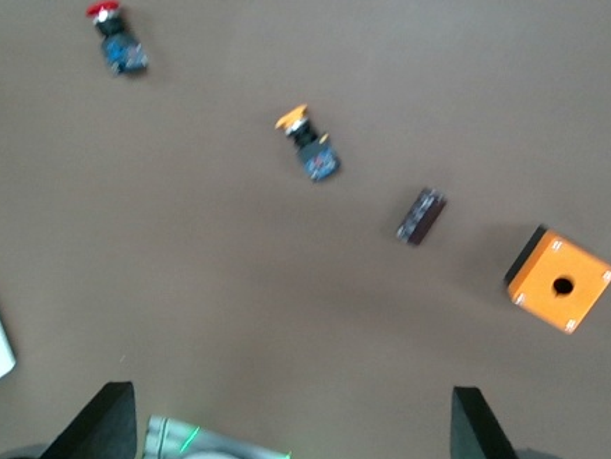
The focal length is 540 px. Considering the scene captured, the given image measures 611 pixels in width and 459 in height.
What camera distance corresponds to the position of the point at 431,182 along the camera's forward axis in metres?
0.60

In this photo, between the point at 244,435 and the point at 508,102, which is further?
the point at 244,435

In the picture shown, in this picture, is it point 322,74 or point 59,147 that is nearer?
point 322,74

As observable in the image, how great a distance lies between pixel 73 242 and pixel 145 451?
12.04 inches

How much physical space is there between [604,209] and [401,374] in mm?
304

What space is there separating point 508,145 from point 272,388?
1.364 ft

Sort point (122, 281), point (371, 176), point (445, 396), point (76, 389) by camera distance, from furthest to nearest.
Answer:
point (76, 389)
point (122, 281)
point (445, 396)
point (371, 176)

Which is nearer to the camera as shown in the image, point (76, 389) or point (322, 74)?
point (322, 74)

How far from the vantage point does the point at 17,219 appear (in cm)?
71.7

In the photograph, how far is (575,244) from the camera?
585mm

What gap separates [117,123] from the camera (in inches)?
25.85

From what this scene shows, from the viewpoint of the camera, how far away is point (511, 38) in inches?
21.52

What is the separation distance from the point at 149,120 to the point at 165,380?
0.34 m

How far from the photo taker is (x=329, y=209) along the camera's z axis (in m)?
0.63

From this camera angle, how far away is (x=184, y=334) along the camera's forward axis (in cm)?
71.1

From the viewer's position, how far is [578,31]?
53.2 cm

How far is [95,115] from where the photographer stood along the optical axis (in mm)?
660

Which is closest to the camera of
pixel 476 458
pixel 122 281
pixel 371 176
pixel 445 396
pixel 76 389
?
pixel 476 458

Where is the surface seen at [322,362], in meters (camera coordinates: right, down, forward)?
(0.022, 0.165, 0.681)

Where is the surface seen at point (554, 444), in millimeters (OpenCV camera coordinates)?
(302, 260, 647)

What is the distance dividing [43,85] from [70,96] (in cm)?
3.7

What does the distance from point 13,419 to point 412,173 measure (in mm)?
660

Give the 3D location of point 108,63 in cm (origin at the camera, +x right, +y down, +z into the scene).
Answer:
(-23.3, -19.7, 64.0)
